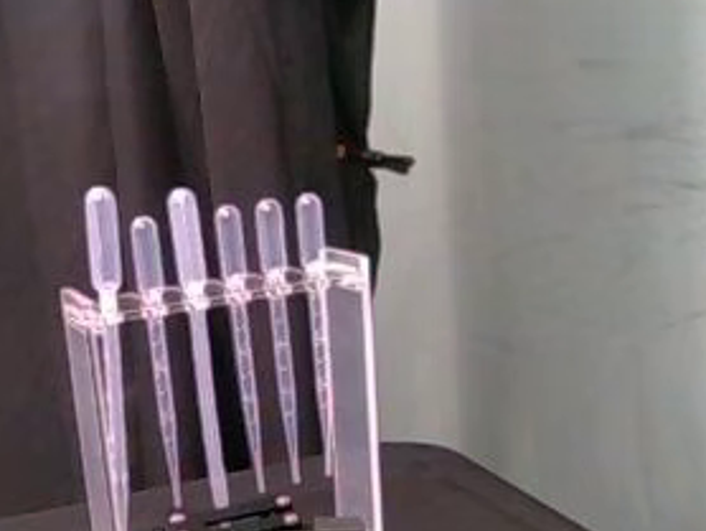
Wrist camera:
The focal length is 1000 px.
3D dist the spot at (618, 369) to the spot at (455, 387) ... 34 centimetres.
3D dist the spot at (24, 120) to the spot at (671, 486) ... 79 centimetres.
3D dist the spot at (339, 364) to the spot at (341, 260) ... 6 centimetres.
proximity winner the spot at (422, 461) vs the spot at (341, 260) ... The spot at (341, 260).
